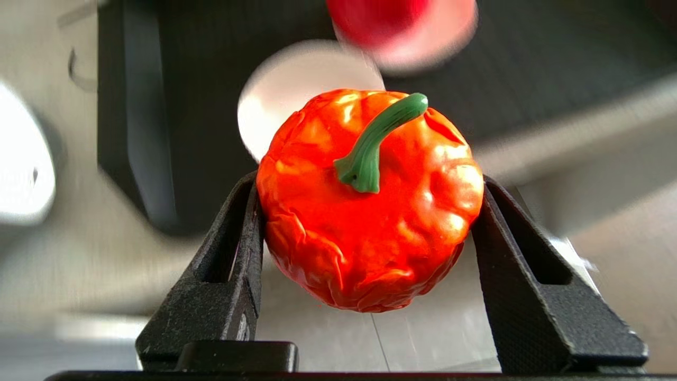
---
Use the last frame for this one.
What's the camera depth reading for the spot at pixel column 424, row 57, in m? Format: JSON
{"value_m": 0.242}
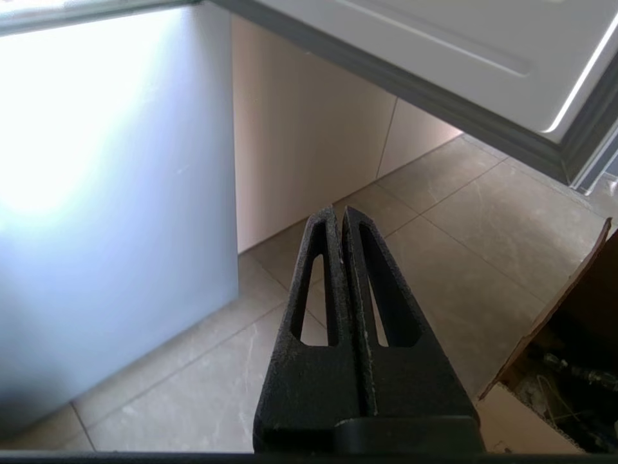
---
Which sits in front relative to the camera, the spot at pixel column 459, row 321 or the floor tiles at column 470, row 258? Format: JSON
{"value": "spot at pixel column 459, row 321"}
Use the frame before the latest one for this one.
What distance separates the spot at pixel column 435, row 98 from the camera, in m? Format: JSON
{"value_m": 0.237}
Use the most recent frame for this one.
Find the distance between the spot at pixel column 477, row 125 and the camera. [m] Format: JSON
{"value_m": 0.403}
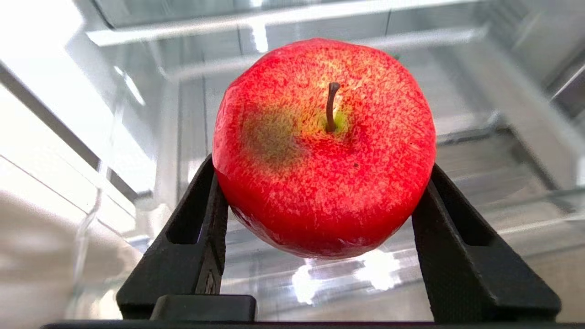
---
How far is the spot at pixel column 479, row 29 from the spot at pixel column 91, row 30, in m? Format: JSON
{"value_m": 0.434}
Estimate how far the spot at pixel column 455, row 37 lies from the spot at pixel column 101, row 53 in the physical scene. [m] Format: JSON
{"value_m": 0.416}
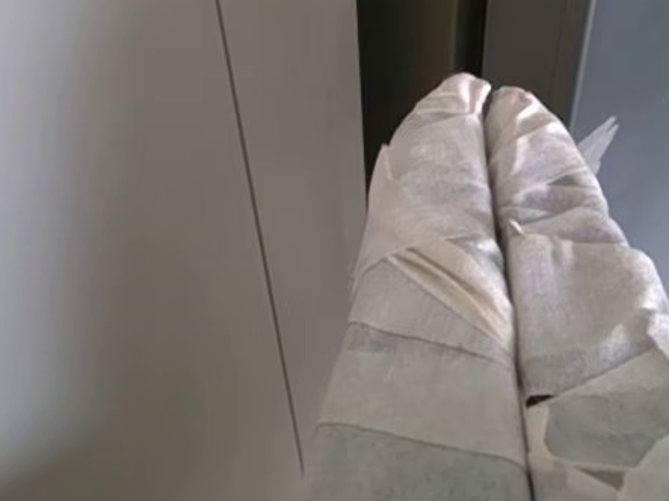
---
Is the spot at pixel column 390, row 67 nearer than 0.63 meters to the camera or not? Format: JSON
{"value": true}
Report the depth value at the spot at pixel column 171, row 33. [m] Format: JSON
{"value_m": 0.336}
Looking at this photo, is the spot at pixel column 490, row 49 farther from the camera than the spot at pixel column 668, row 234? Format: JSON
{"value": false}
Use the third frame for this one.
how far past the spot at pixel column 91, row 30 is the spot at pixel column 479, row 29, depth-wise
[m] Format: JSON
{"value_m": 0.128}
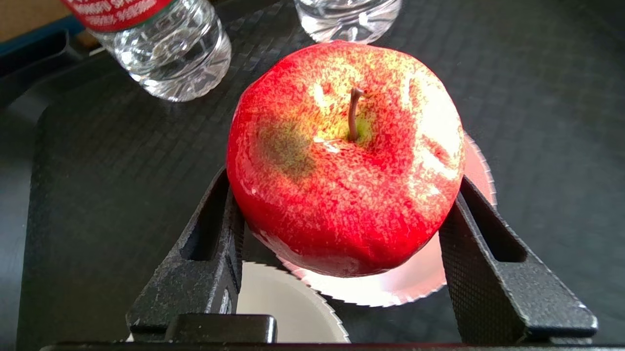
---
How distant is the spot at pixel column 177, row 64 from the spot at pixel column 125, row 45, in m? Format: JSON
{"value_m": 0.028}
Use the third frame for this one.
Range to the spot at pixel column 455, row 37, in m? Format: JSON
{"value_m": 0.390}
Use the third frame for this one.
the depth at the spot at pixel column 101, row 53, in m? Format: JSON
{"value_m": 0.262}
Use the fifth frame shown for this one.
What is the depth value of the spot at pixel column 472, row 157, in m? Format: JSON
{"value_m": 0.151}
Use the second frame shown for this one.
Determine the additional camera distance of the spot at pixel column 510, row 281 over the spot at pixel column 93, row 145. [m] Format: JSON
{"value_m": 0.763}
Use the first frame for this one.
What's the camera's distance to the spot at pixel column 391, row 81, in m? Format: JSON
{"value_m": 0.251}
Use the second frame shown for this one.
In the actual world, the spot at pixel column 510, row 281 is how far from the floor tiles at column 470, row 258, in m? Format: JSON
{"value_m": 0.149}
